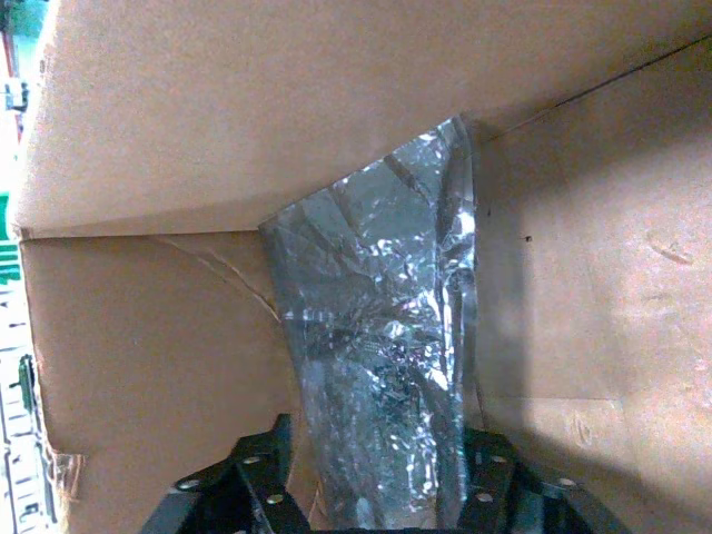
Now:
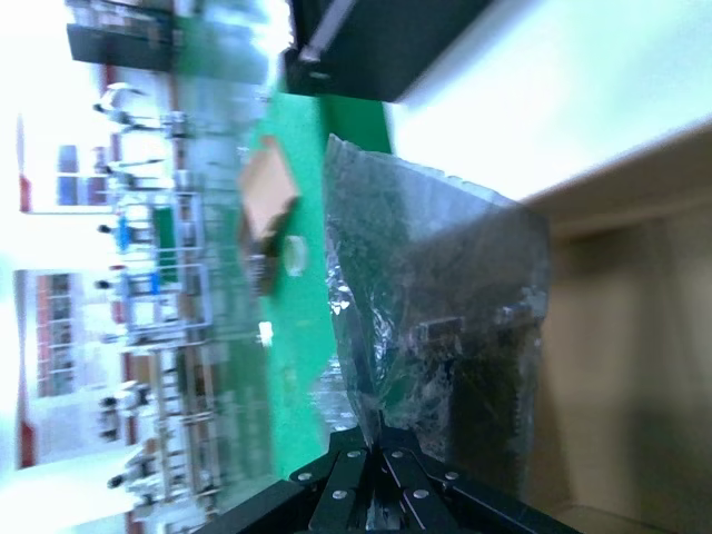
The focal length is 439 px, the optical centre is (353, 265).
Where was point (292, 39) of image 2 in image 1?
out of view
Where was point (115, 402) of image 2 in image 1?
out of view
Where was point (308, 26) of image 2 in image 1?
out of view
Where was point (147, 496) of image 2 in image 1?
out of view
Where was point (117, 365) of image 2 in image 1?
out of view
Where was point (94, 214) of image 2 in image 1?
out of view
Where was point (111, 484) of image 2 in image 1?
out of view
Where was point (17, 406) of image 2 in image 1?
out of view
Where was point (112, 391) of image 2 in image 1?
out of view
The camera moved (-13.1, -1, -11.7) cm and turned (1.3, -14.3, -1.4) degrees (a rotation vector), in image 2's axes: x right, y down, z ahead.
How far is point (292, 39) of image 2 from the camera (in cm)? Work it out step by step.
In image 1: out of view, so can't triangulate
Estimated depth: about 53.2 cm
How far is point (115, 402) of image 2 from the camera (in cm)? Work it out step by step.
In image 1: out of view, so can't triangulate
Estimated depth: about 643.0 cm
